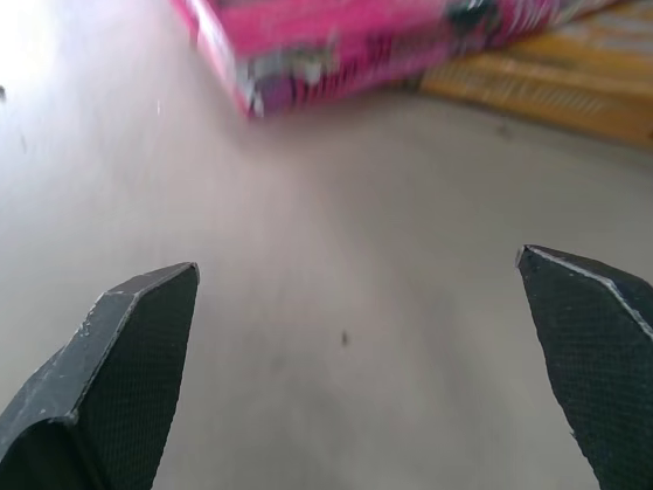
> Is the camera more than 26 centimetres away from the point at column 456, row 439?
no
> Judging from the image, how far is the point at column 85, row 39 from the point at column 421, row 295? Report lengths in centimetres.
18.2 centimetres
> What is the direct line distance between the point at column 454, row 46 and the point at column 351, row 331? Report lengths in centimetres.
11.2 centimetres
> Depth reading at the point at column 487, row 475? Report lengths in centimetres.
10.4 centimetres
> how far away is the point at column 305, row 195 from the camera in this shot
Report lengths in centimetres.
15.5 centimetres
